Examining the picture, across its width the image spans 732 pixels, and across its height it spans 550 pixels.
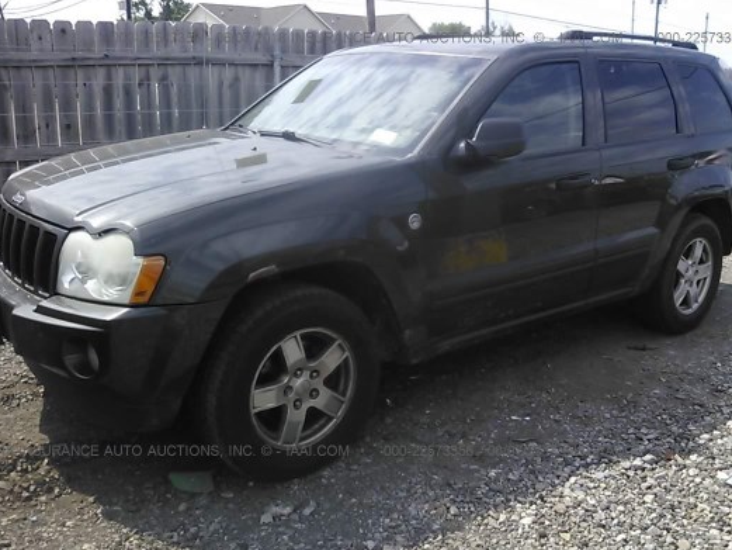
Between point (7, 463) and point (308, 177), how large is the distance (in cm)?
180

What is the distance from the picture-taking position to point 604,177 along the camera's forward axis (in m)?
4.34

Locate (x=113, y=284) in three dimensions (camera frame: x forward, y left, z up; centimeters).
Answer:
(283, 92, -4)

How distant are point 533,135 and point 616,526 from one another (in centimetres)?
202

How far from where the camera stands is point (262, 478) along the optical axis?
3.19 m

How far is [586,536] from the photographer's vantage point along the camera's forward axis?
2970 mm

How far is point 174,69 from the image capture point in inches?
302

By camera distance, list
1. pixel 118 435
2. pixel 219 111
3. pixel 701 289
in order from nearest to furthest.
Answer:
pixel 118 435, pixel 701 289, pixel 219 111

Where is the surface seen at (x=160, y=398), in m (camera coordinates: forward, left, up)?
(2.92, 0.77, -0.47)

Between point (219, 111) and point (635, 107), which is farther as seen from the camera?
point (219, 111)

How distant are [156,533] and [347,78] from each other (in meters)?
2.62

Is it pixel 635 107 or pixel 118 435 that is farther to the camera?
pixel 635 107

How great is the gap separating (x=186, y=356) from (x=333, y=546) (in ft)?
2.94

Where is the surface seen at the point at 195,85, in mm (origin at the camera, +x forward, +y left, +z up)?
(7873, 1714, 1912)

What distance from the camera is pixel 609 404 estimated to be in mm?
4101

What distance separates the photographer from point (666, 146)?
15.6 feet

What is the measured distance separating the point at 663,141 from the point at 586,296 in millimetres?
1140

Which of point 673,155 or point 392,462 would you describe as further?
point 673,155

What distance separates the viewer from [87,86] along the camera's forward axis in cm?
703

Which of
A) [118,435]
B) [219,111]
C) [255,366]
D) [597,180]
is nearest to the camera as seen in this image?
[255,366]

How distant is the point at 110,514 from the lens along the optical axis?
3042 millimetres

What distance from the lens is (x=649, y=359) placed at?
475 cm

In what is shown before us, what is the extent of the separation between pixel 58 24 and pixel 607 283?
5.10m
